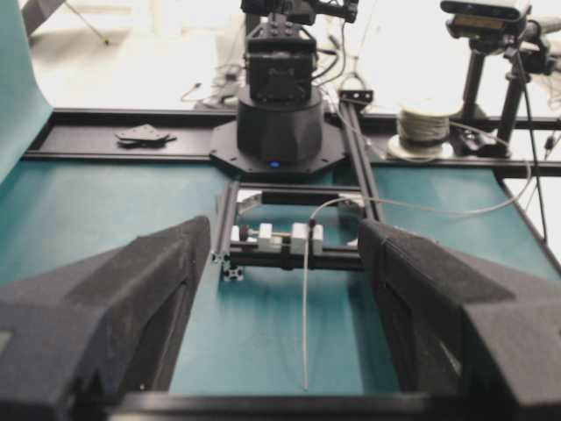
Checking: how far is pixel (x=46, y=28) from my camera right now? Reply in plain English. Pixel (x=46, y=28) is at a depth of 313.3 centimeters.
How much extra depth does pixel (x=237, y=342) have over pixel (x=505, y=295)? Reply in plain English. The difference in camera distance, pixel (x=237, y=342) minus pixel (x=505, y=295), is 41.1 centimeters.
How far back from the lens is pixel (x=240, y=296)? Reply in plain English. Along the camera's viewing axis, pixel (x=240, y=296) is 56.2 centimeters out.
Based on this photo, what's the distance between pixel (x=237, y=342) and pixel (x=526, y=67)? Reply in plain English. The segment joining pixel (x=237, y=342) and pixel (x=526, y=67) has a length of 56.1 centimeters.
